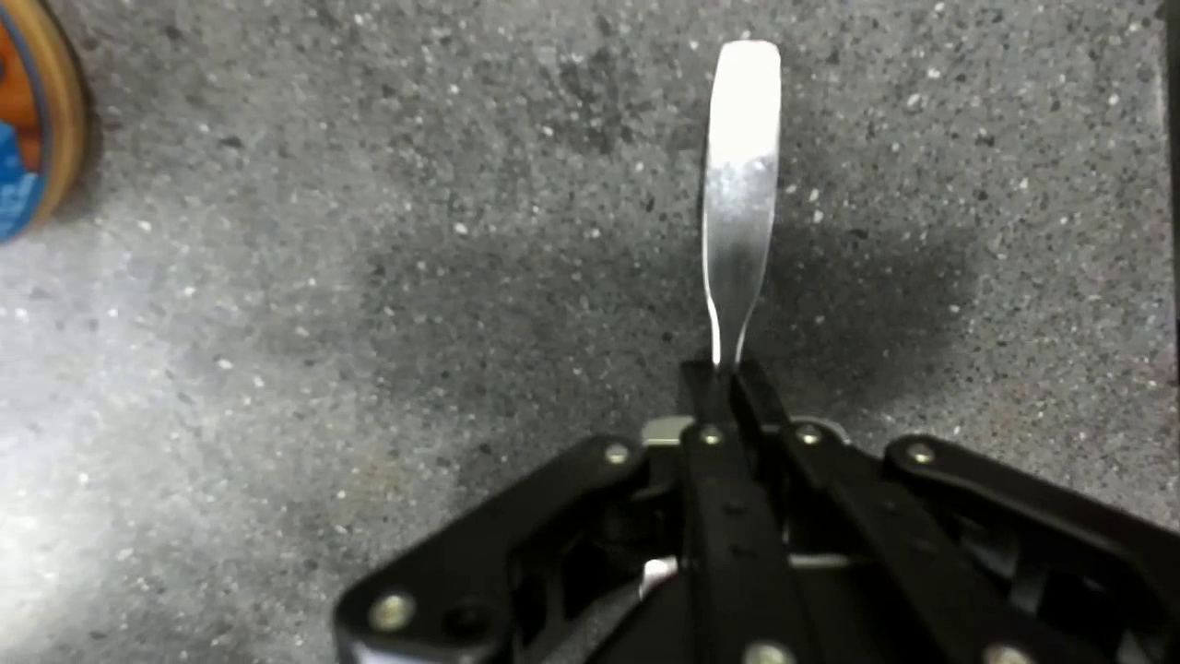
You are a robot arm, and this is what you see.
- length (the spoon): 75mm
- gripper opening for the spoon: 17mm
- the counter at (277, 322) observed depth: 175mm
